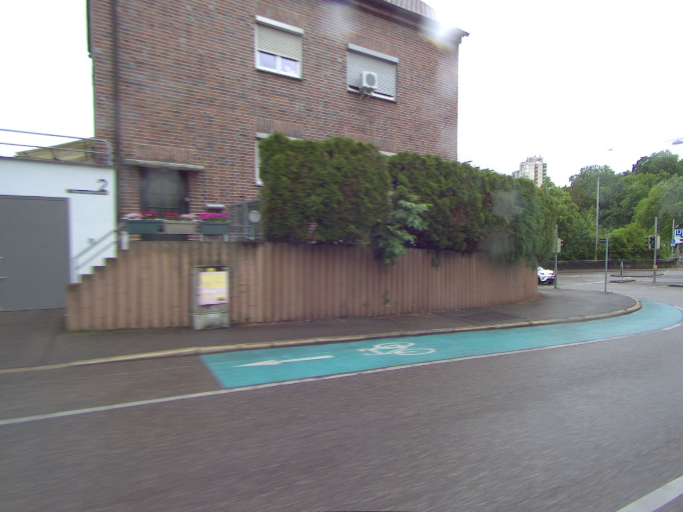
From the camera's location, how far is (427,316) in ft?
33.4

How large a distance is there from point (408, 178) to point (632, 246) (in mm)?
42662

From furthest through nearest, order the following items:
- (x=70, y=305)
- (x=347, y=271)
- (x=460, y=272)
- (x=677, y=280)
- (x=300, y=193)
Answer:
(x=677, y=280) > (x=460, y=272) > (x=347, y=271) > (x=300, y=193) > (x=70, y=305)

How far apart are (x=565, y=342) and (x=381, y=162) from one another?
5.20 metres

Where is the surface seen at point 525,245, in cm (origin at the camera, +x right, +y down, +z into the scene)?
(570, -30, 1265)

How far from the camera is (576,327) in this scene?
9615 mm

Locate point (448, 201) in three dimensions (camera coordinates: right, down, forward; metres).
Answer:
(2.67, -1.31, 10.29)

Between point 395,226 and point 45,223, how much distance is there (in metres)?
7.13

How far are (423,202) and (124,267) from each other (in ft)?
20.9

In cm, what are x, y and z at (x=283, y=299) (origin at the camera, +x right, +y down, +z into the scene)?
(-121, 87, 895)

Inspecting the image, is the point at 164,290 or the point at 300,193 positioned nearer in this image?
the point at 164,290

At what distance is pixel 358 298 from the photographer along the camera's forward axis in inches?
386

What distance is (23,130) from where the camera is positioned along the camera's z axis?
866cm

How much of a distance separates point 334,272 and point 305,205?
5.81 feet

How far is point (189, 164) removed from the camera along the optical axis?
10000mm

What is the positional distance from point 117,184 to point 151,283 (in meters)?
3.06

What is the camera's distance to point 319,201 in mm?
8610

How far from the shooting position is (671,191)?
63.3 meters

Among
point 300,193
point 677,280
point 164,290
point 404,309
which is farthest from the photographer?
point 677,280

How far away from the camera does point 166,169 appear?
10.2 metres

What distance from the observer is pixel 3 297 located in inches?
335

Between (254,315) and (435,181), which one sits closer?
(254,315)
